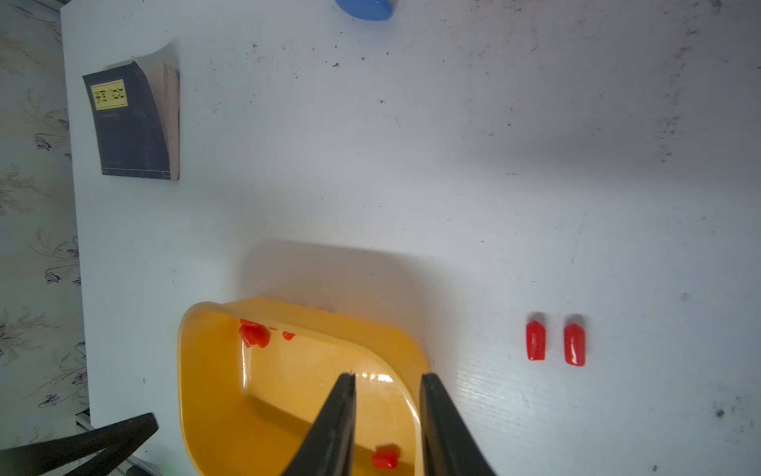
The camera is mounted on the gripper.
The lateral shift required before the jaws line up with the yellow tray at 252,392 is 150 millimeters to the left.
Measured along the approach axis, the fingertips are short of the yellow tray at 252,392 by 135 millimeters.
